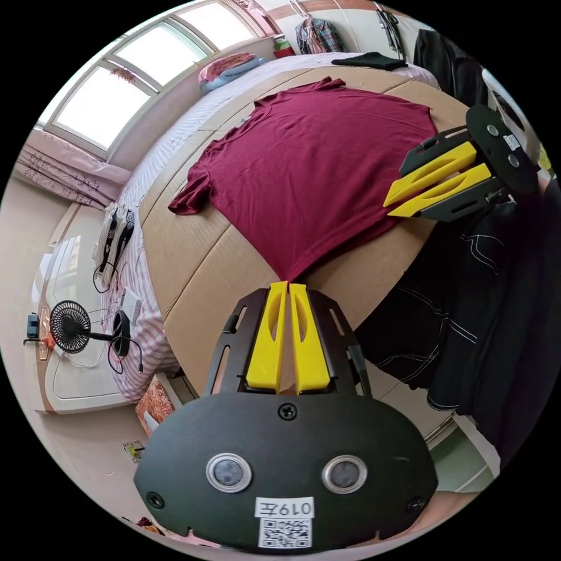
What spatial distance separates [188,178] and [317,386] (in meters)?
0.562

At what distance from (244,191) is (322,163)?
0.147 metres

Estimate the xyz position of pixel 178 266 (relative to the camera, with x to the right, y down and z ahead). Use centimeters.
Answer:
(-23.2, -3.8, 32.1)

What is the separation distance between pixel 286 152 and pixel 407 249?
0.269m

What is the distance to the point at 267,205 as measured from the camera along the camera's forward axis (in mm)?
244

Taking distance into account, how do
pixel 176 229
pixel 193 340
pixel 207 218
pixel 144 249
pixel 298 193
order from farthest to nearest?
pixel 144 249 → pixel 176 229 → pixel 207 218 → pixel 193 340 → pixel 298 193

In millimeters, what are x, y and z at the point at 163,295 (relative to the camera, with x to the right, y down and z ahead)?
(-287, 27, 333)

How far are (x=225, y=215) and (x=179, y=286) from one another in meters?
0.176

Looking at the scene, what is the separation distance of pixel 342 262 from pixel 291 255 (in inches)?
2.60

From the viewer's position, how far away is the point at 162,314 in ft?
1.059

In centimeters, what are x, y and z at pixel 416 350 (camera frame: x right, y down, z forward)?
(19.7, 9.8, 18.4)

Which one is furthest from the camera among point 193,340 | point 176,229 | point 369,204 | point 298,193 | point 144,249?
point 144,249

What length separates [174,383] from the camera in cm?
45.3

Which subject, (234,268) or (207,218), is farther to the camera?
(207,218)

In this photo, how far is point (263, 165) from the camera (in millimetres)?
269

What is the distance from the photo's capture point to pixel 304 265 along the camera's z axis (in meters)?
0.208

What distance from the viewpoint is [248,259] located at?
0.805ft

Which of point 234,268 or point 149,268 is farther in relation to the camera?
point 149,268

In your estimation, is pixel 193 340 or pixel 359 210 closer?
pixel 359 210

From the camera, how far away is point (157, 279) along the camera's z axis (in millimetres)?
360

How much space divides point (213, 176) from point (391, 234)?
0.396 m

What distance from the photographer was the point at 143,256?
0.453 metres

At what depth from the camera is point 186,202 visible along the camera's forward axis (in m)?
0.342
